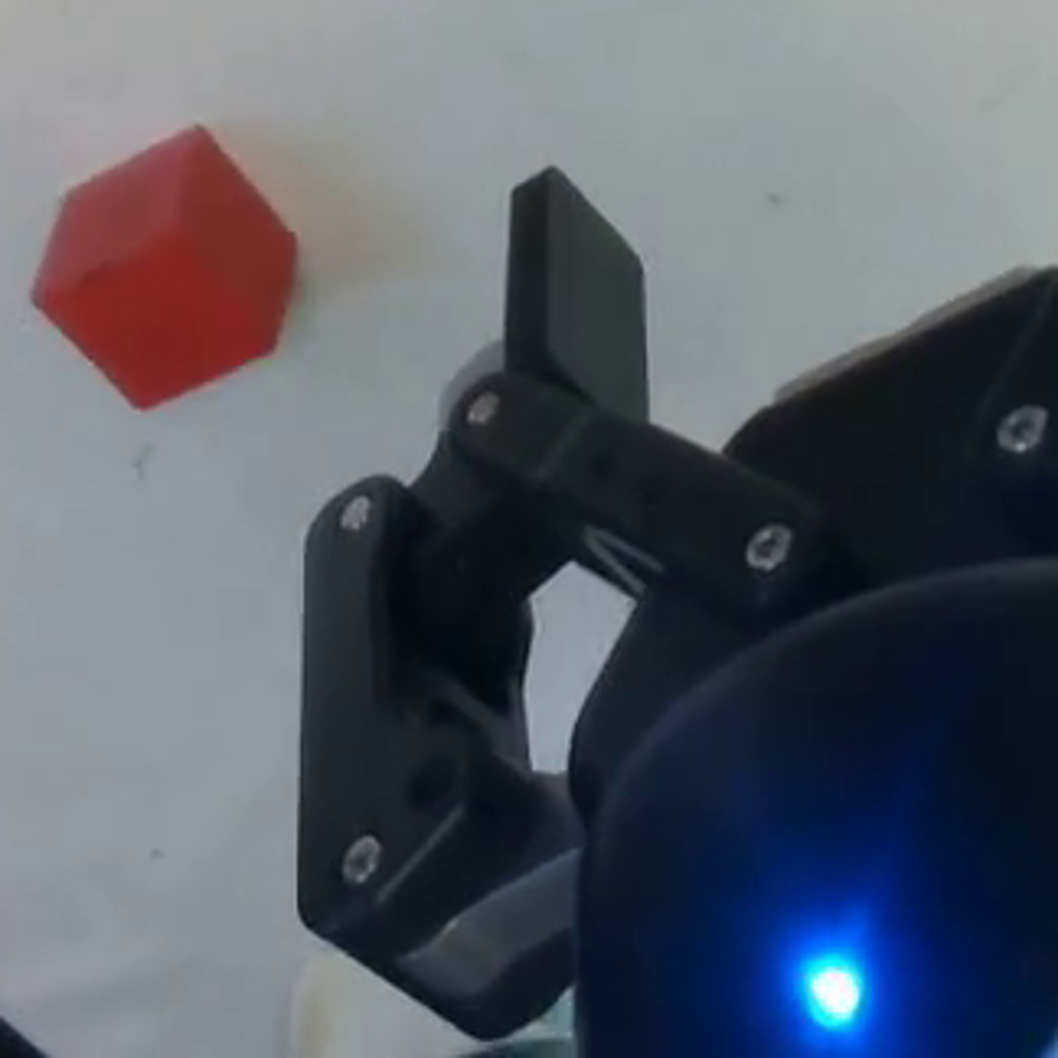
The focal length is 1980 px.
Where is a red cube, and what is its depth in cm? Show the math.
Position in the image: (171, 266)
Endpoints: (78, 348), (262, 195)
Apparent size = sqrt((262 - 78)^2 + (348 - 195)^2) = 239 px
Actual size ≈ 6.8 cm
Distance = focal length * actual size / apparent size = 1980 * 6.8 / 239 = 56.3 cm
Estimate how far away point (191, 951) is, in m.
0.828
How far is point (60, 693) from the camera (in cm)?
72.4
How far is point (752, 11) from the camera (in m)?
0.550
